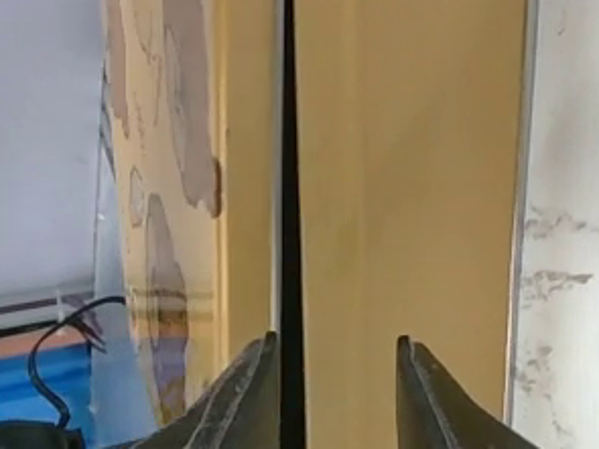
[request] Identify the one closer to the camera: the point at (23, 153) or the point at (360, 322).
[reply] The point at (360, 322)
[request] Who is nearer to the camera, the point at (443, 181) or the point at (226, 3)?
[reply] The point at (226, 3)
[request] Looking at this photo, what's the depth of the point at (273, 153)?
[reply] 6.3 inches
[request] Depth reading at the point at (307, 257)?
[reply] 6.5 inches
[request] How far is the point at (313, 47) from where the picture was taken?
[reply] 6.1 inches
